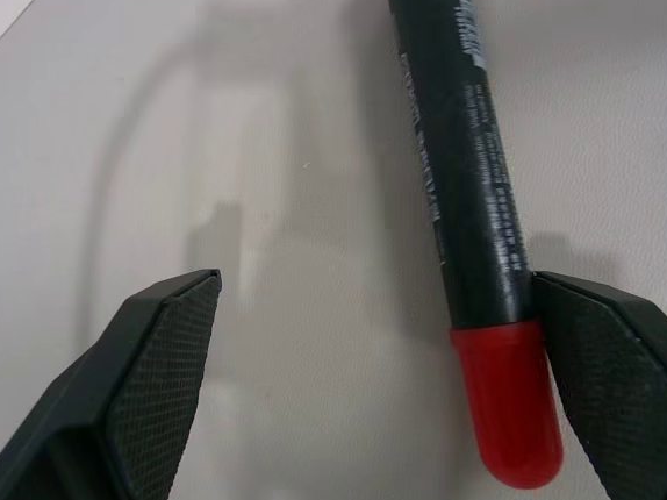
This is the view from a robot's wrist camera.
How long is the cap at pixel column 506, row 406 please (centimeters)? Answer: 3.2 centimeters.
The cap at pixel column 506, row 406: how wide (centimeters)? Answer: 1.7 centimeters.
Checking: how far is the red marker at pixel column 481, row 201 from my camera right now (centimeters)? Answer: 9.5 centimeters.
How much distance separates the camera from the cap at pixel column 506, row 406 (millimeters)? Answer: 90 millimeters.
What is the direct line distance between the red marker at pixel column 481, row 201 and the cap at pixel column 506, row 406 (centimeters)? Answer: 4.1 centimeters.
